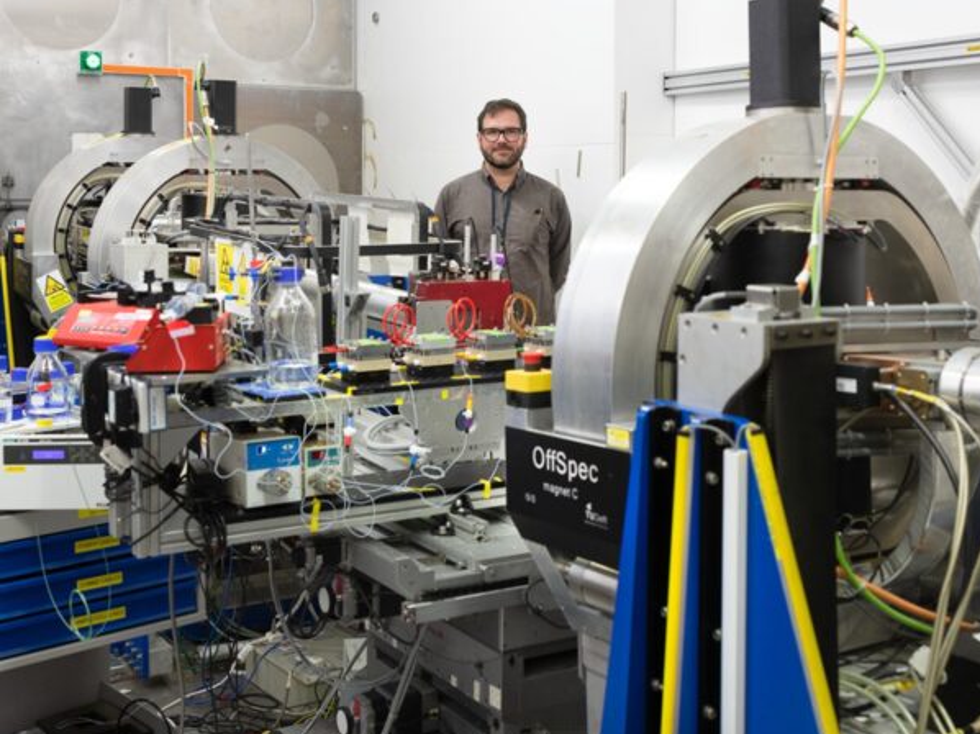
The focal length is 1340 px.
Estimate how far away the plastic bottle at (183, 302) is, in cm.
299.4
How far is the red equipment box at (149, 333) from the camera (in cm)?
286.7
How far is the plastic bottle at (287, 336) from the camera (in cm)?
324.8
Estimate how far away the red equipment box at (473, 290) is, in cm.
356.4
